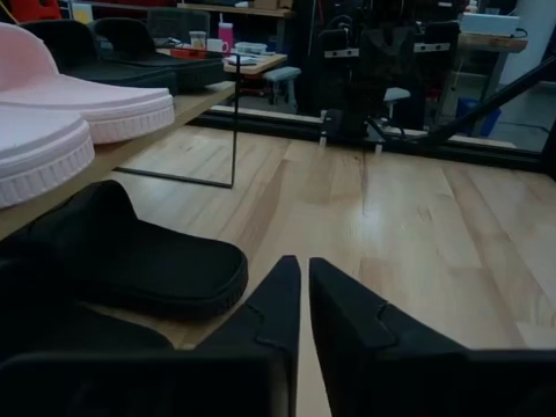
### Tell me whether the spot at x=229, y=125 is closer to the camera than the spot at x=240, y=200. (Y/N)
N

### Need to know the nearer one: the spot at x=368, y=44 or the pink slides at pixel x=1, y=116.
pink slides at pixel x=1, y=116

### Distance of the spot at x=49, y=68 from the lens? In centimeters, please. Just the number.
29.9

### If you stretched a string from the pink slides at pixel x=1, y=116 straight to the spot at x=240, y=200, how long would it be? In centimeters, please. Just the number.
33.4

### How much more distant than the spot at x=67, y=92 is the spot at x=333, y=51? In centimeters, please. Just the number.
30.8

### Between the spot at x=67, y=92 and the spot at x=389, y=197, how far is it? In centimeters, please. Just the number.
43.9

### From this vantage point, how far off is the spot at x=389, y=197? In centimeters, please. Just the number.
55.8

